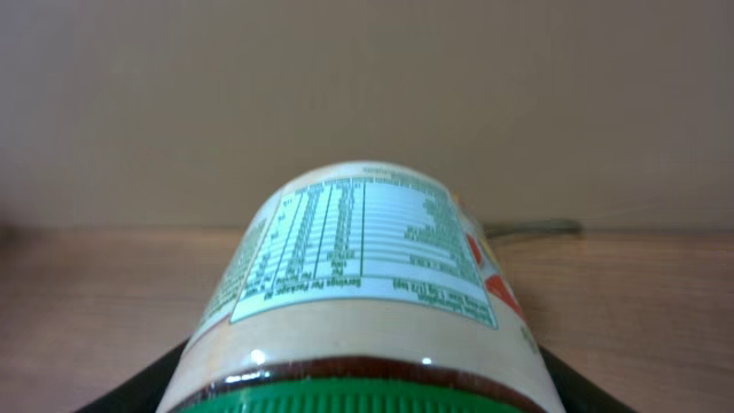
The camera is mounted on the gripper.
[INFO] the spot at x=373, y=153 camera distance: 297mm.
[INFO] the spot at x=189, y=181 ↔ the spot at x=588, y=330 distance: 389mm.
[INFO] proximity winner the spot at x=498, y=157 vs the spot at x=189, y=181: The spot at x=498, y=157.
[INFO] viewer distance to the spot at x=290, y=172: 342mm.
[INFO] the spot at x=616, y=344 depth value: 247mm.
